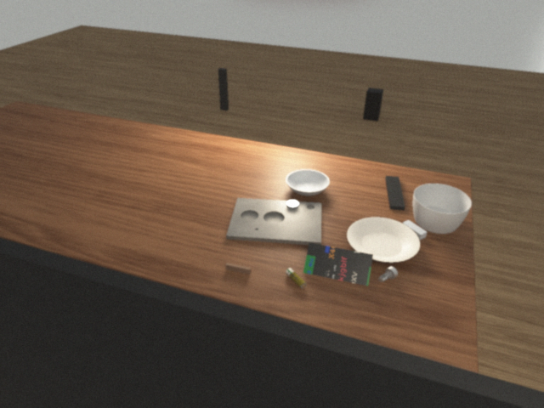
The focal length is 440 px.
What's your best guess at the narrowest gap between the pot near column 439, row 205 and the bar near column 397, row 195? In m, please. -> Approximately 0.023 meters
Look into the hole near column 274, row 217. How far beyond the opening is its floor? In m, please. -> Approximately 0.009 meters
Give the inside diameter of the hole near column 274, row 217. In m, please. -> Approximately 0.049 meters
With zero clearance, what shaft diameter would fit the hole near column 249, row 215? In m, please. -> Approximately 0.042 meters
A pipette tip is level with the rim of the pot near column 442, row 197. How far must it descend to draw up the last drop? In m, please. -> Approximately 0.058 meters
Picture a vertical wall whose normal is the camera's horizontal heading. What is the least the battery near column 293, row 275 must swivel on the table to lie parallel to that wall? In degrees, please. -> Approximately 56°
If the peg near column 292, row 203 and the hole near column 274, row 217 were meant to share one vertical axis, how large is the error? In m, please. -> Approximately 0.064 meters
